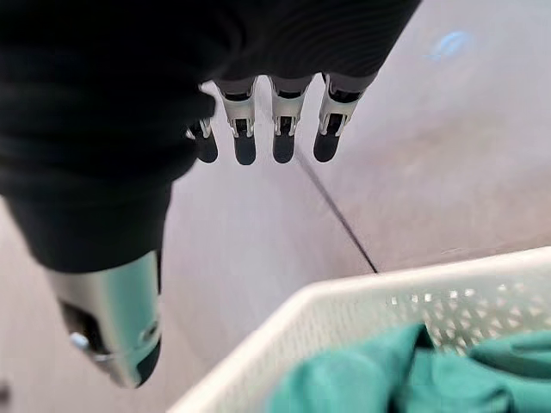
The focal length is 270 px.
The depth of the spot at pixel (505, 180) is 360 millimetres.
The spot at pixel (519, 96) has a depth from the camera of 325 millimetres.
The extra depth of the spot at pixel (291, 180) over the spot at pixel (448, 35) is 207 millimetres.
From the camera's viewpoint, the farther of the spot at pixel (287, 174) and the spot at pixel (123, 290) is the spot at pixel (287, 174).
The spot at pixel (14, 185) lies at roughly 55 millimetres from the camera.
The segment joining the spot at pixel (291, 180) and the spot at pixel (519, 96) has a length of 347 millimetres.
